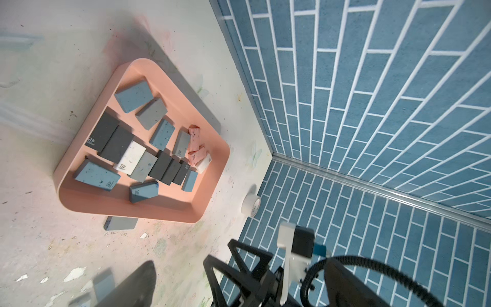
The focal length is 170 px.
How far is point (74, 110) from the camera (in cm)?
19.5
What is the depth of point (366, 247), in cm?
68.6
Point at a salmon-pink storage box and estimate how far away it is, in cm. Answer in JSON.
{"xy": [179, 206], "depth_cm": 38.9}
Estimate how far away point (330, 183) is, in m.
0.81
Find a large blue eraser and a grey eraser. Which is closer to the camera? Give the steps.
Large blue eraser: at (137, 95), depth ≈ 23.5 cm
Grey eraser: at (151, 114), depth ≈ 25.9 cm
Comparison: 23.5 < 25.9
Closer to the camera: large blue eraser
